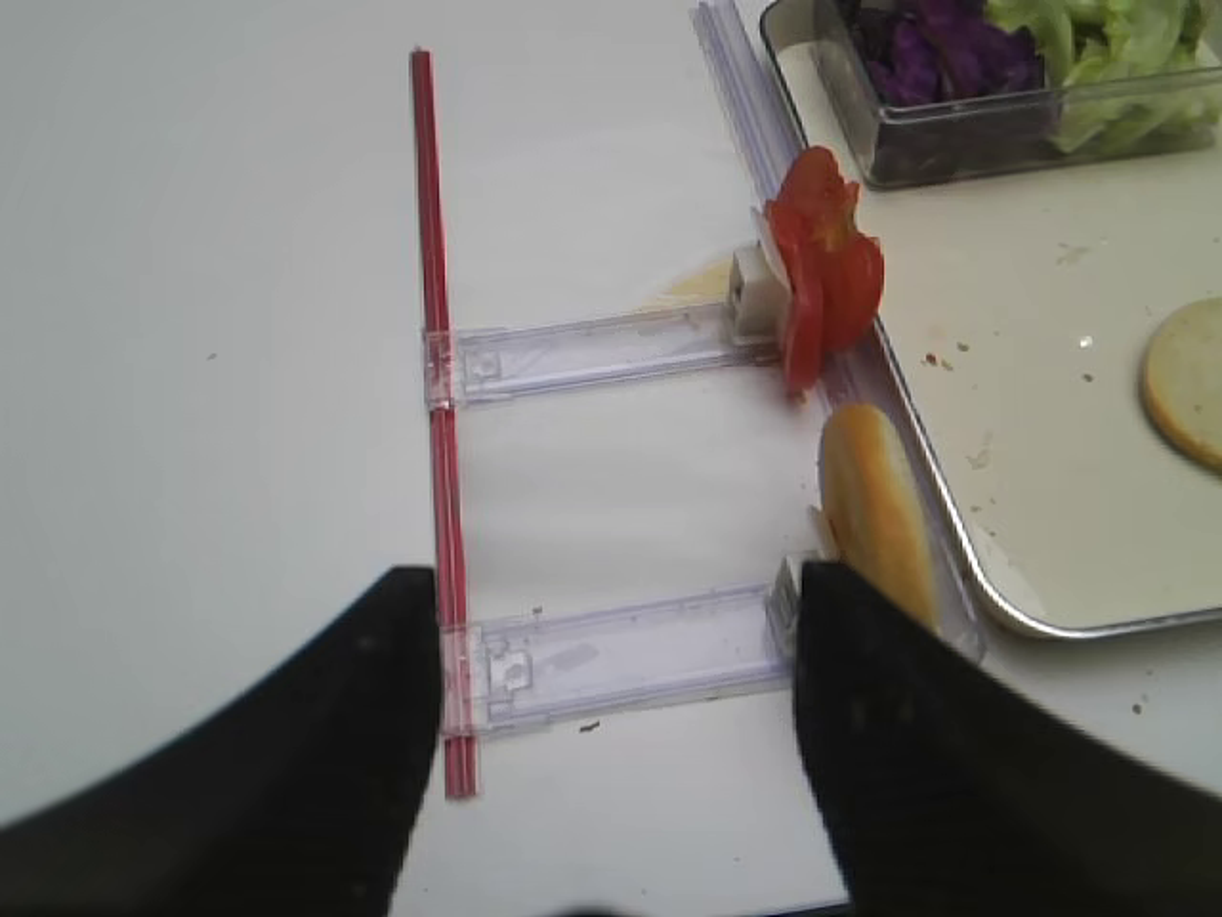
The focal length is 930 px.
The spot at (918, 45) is 2.7 cm above the table.
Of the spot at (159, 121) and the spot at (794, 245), the spot at (794, 245) is higher.
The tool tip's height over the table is 21.1 cm.
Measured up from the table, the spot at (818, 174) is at 5.2 cm.
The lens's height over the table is 32.8 cm.
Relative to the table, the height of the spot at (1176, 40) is 3.2 cm.
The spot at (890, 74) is 2.3 cm above the table.
